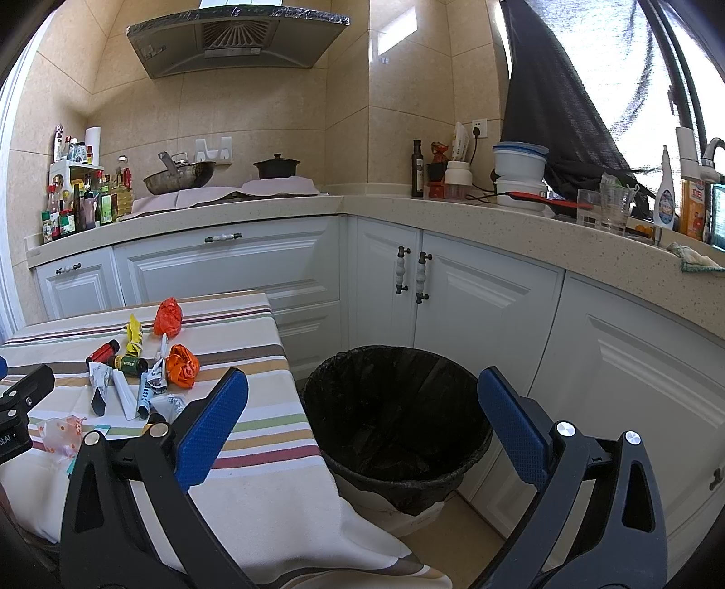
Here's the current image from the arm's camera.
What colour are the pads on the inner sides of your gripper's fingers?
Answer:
Blue
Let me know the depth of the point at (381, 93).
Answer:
About 88.7 centimetres.
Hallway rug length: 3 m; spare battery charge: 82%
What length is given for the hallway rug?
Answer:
3 m
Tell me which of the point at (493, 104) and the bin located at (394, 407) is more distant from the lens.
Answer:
The point at (493, 104).
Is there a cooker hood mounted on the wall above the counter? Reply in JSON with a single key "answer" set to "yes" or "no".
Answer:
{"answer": "yes"}
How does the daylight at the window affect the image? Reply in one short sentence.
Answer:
The window area at the upper right is very bright and looks washed out.
